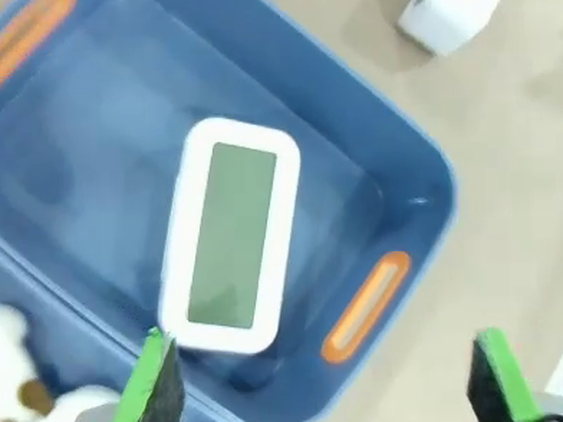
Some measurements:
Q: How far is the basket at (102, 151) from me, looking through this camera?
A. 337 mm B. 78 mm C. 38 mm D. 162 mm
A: A.
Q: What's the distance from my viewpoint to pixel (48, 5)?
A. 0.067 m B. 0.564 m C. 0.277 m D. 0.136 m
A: C.
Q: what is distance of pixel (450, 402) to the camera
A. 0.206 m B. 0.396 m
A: B.
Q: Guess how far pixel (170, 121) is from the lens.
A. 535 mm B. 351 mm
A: B.
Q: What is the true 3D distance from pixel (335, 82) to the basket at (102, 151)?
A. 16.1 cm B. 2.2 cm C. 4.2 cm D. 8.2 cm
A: A.
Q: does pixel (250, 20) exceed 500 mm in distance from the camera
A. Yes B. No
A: B.
